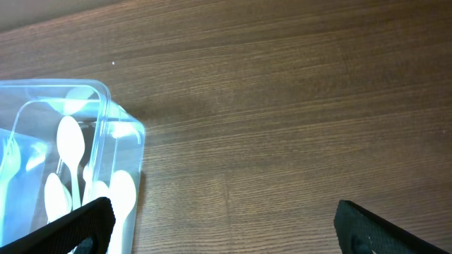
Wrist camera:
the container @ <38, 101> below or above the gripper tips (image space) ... above
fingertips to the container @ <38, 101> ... 26 centimeters
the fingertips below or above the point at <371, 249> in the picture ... above
